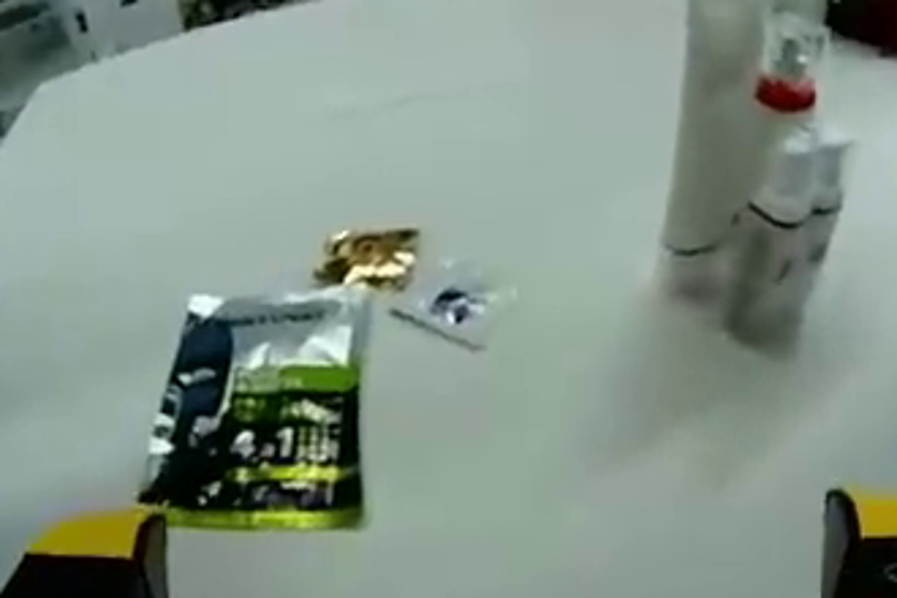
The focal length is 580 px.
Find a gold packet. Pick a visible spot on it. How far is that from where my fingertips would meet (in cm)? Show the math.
Where the fingertips would meet: at (474, 462), depth: about 12.4 cm
Gold packet: at (368, 251), depth: about 38.9 cm
Forward = object depth - fingertip depth = 38.9 - 12.4 = 26.5 cm
Right of the fingertips: about -7.8 cm
Down from the fingertips: about -4.2 cm
Straight-line distance = sqrt(forward^2 + right^2 + down^2) = sqrt(26.5^2 + (-7.8)^2 + (-4.2)^2) = 27.9 cm
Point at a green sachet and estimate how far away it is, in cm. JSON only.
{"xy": [256, 403], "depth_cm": 27.9}
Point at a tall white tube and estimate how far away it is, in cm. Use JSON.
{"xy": [713, 118], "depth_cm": 27.8}
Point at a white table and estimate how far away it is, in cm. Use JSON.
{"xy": [501, 487], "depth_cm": 24.6}
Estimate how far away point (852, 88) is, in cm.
67.5
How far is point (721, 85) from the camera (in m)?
0.269
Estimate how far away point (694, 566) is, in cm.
20.7
